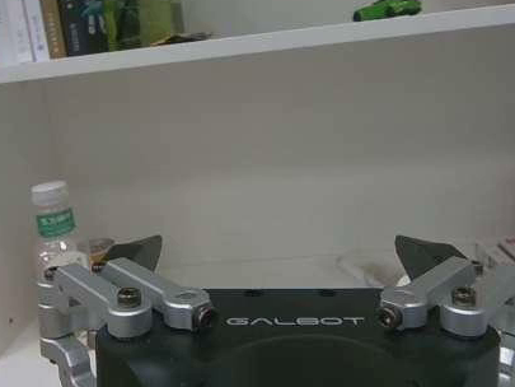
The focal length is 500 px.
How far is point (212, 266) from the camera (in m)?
0.792
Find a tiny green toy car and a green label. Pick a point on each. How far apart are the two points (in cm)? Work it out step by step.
Tiny green toy car: at (392, 5), depth: about 52.5 cm
Green label: at (52, 225), depth: about 57.2 cm
Difference in the image plane: about 44.7 cm
Depth difference = 57.2 - 52.5 = 4.7 cm
Total distance = sqrt(difference in the image plane^2 + depth difference^2) = sqrt(44.7^2 + 4.7^2) = 44.9 cm
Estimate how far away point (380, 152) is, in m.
0.745
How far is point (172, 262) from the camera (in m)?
0.810
